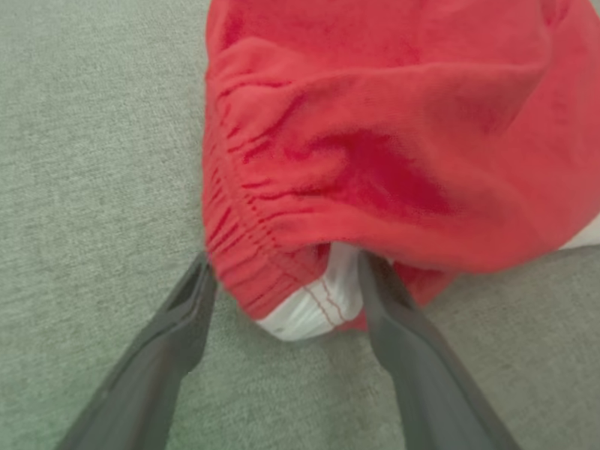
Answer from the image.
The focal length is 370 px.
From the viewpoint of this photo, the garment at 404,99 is nine centimetres away.
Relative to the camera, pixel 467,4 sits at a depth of thirteen centimetres.
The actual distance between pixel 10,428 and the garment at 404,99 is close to thirteen centimetres.
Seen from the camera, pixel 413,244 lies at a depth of nine centimetres.
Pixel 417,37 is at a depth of thirteen centimetres.
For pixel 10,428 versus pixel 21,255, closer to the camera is pixel 10,428.
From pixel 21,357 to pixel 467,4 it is eighteen centimetres.
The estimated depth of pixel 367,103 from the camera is nine centimetres.
